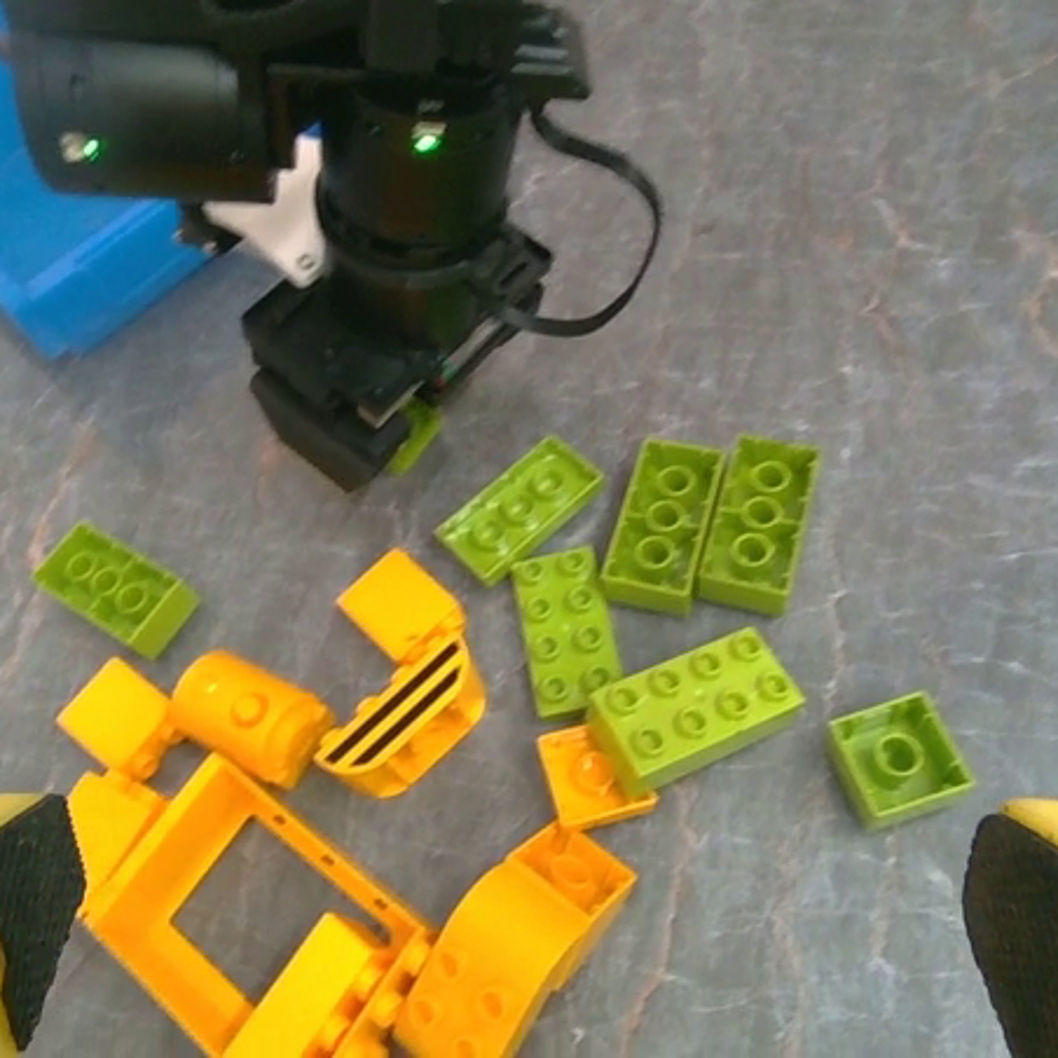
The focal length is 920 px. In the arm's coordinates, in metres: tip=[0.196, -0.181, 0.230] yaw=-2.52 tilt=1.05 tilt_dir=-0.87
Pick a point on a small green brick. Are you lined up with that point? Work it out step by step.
Small green brick: pixel (712, 701)
Where the gripper would land if lowered vertically: (638, 1021)
Offset right in the picture ≈ 0.032 m
Offset up in the picture ≈ 0.089 m
Picture right, in the arm's axes = (cos(yaw), sin(yaw)) = (cos(-2.52), sin(-2.52)) = (-0.813, -0.582)
Picture up, in the arm's axes = (-sin(yaw), cos(yaw)) = (0.582, -0.813)
Move = offset right × picture right + offset up × picture up = 0.032 × (-0.813, -0.582) + 0.089 × (0.582, -0.813) = (0.026, -0.091) m
New position = tip + move = (0.196, -0.181) + (0.026, -0.091) = (0.222, -0.272) m
Distance to move = √(0.026² + (-0.091)²) = 0.095 m
Lined up (within 0.02 m)? 0.095 ≥ 0.02, so no
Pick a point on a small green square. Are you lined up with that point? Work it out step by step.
Small green square: pixel (900, 764)
Where the gripper would land if lowered vertically: (638, 1021)
Offset right in the picture ≈ 0.088 m
Offset up in the picture ≈ 0.070 m
Picture right, in the arm's axes = (cos(yaw), sin(yaw)) = (cos(-2.52), sin(-2.52)) = (-0.813, -0.582)
Picture up, in the arm's axes = (-sin(yaw), cos(yaw)) = (0.582, -0.813)
Move = offset right × picture right + offset up × picture up = 0.088 × (-0.813, -0.582) + 0.070 × (0.582, -0.813) = (-0.031, -0.108) m
New position = tip + move = (0.196, -0.181) + (-0.031, -0.108) = (0.165, -0.289) m
Distance to move = √((-0.031)² + (-0.108)²) = 0.112 m
Lined up (within 0.02 m)? 0.112 ≥ 0.02, so no
